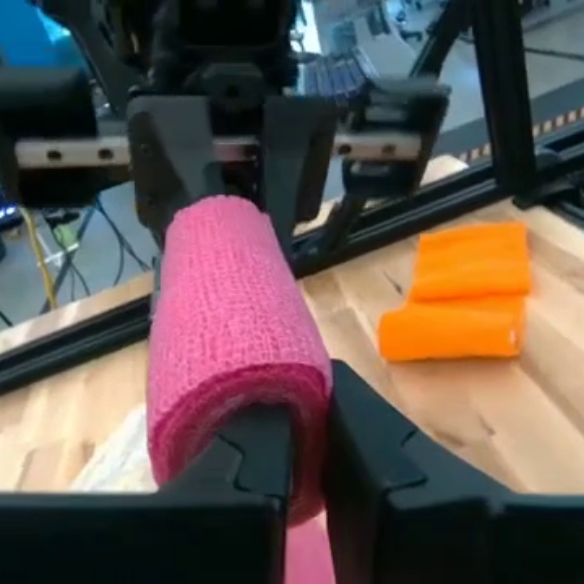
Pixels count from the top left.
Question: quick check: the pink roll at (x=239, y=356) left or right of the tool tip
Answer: left

